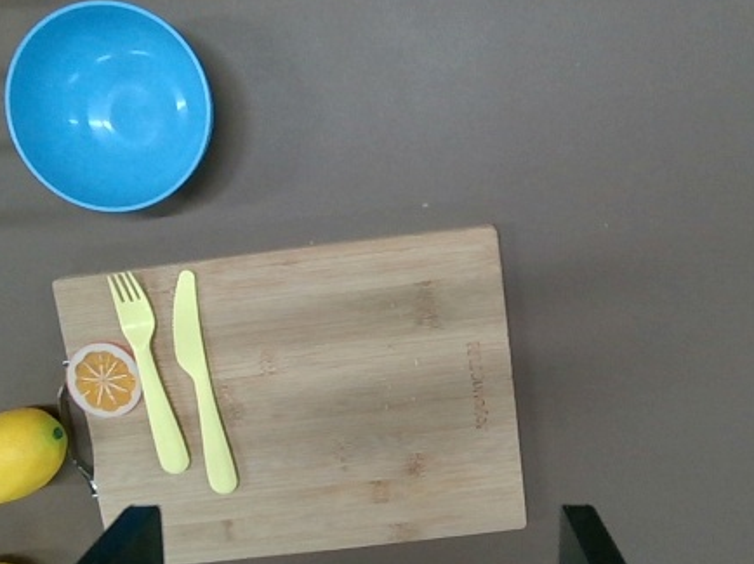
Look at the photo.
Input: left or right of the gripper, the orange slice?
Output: left
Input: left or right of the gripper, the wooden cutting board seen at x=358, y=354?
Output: left
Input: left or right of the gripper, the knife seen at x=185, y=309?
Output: left
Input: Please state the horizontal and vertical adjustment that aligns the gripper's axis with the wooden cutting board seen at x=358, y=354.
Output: left 2.5 centimetres, down 3.3 centimetres
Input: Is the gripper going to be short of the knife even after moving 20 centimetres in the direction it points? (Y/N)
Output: Y
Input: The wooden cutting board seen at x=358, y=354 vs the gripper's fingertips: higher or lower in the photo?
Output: higher
